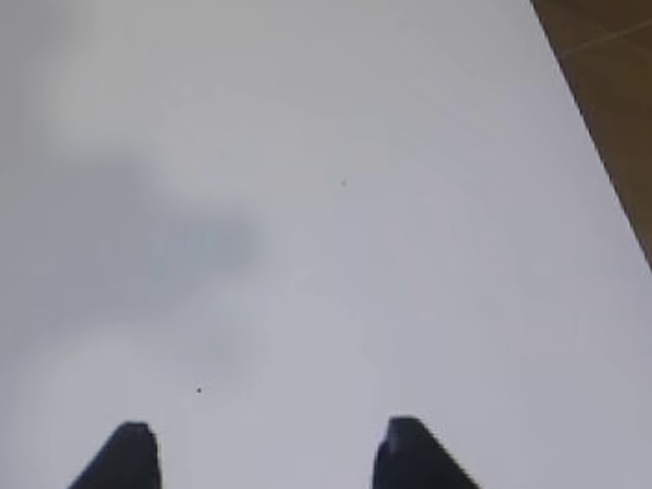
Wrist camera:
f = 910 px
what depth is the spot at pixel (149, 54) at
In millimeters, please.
Estimated at 370mm.
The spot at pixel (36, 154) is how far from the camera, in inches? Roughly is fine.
The camera is 14in from the spot at pixel (36, 154).
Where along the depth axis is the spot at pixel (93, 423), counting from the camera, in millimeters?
Maybe 342mm.
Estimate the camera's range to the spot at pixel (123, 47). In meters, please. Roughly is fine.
Depth: 0.37m.
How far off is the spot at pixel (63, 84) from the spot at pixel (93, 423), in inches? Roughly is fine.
5in
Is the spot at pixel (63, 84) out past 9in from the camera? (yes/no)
yes
